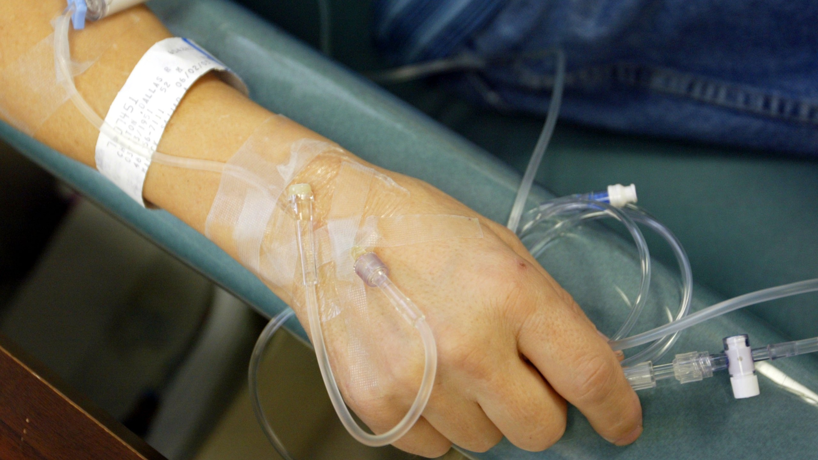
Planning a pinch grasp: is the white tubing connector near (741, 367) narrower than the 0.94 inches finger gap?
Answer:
yes
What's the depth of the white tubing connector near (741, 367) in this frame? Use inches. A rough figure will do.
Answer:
10 inches
